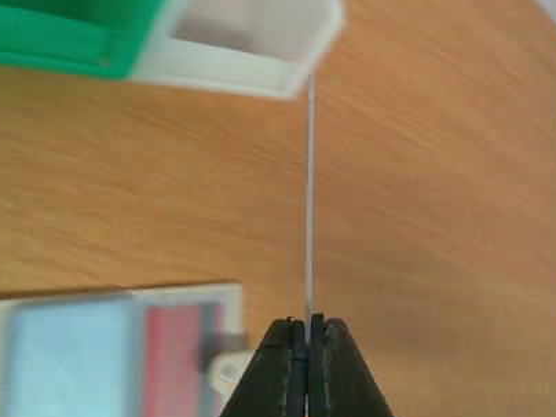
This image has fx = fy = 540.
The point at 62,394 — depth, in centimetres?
28.0cm.
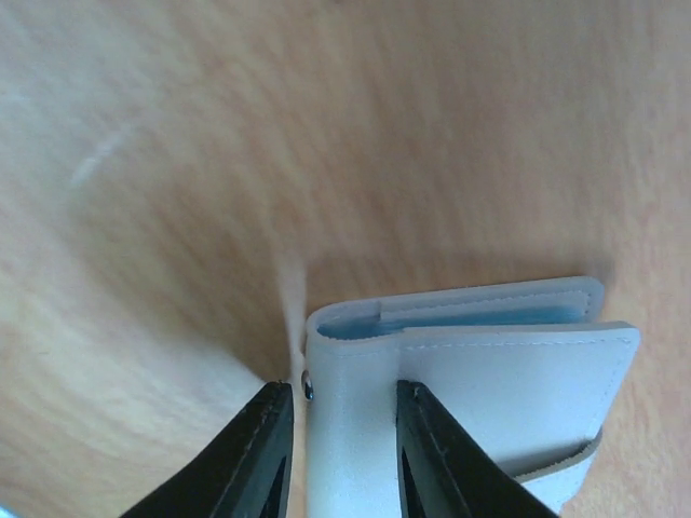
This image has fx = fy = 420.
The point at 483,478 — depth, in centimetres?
5.7cm.
